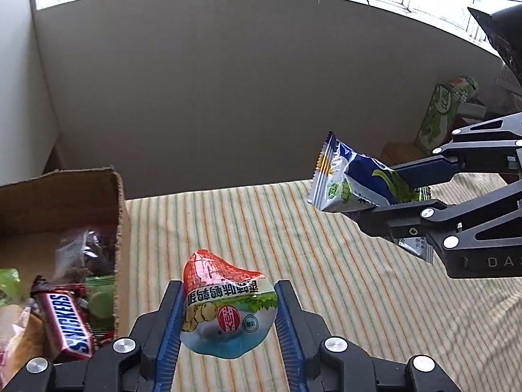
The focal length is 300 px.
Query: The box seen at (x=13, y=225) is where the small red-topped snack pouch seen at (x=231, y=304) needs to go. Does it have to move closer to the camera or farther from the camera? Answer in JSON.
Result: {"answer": "farther"}
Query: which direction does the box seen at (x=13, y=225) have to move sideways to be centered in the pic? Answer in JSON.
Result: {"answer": "right"}
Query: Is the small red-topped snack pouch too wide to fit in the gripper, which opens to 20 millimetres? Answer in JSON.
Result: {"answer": true}
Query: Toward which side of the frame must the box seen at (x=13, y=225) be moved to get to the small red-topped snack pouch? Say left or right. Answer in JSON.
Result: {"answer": "right"}
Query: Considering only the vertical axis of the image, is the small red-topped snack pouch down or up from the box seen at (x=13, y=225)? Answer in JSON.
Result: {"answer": "down"}
